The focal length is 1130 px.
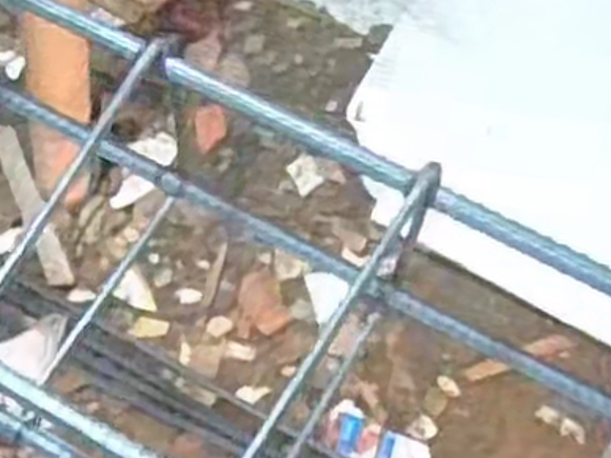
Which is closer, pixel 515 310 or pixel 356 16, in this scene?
pixel 515 310

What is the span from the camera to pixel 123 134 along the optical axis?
1.757 m

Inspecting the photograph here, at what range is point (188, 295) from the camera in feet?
5.028

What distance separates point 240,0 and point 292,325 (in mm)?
556

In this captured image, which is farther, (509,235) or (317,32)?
(317,32)

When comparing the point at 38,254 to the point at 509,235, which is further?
the point at 38,254

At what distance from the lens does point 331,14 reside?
5.935 ft

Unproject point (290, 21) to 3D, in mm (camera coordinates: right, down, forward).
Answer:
(-24, -324, 1780)

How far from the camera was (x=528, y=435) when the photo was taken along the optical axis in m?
1.520

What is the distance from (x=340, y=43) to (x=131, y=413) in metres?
0.676

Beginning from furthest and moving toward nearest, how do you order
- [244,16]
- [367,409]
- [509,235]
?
1. [244,16]
2. [367,409]
3. [509,235]

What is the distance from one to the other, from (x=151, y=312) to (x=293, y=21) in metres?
0.545

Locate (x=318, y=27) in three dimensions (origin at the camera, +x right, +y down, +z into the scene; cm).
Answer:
(2.0, -31.4, 178.0)

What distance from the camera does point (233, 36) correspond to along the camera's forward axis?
1754mm

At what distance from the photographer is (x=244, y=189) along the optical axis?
1639 millimetres

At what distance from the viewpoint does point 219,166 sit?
1644 millimetres

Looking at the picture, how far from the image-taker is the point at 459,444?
1.487 m

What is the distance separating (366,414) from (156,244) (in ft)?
1.244

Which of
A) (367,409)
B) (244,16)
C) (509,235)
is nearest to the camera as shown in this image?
(509,235)

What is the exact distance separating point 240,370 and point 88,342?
7.96 inches

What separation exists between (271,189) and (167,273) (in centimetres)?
19.8

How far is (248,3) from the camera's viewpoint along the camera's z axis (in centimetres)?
178.3

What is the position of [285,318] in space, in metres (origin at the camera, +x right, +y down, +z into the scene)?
(-0.027, 0.121, 1.530)
